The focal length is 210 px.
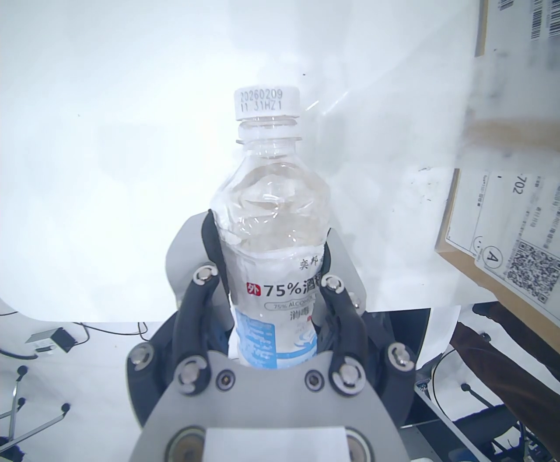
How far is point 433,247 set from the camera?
0.18 metres

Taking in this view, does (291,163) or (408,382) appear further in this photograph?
(291,163)

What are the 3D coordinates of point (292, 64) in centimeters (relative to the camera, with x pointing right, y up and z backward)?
(1.3, 10.6, -12.6)

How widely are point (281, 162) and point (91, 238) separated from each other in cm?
18.3

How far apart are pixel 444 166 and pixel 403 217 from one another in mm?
48

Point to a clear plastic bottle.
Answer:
(269, 205)

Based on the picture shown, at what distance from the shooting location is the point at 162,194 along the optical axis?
0.16 metres

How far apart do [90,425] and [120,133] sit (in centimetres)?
243.3

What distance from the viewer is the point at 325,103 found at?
137 millimetres

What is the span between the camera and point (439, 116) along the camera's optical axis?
0.459 feet

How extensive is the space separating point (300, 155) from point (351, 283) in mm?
98

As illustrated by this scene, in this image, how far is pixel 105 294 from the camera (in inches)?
7.95

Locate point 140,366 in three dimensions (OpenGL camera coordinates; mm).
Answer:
(-43, -43, -65)

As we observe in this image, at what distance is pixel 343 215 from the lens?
0.17 meters

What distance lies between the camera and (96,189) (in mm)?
156

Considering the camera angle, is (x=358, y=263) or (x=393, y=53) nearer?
(x=393, y=53)

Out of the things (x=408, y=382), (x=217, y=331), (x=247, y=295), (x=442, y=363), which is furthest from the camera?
(x=442, y=363)

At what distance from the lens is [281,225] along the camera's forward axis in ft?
0.31
